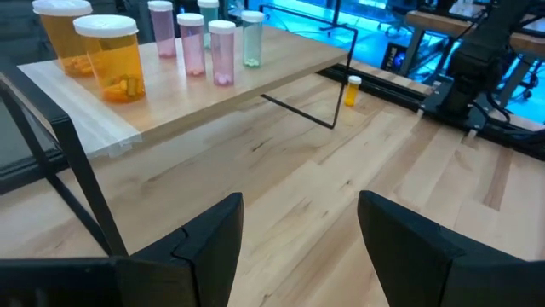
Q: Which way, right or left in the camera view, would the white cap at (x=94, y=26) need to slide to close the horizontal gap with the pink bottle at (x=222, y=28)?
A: Right.
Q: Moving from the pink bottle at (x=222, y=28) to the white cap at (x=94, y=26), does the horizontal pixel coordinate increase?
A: No.
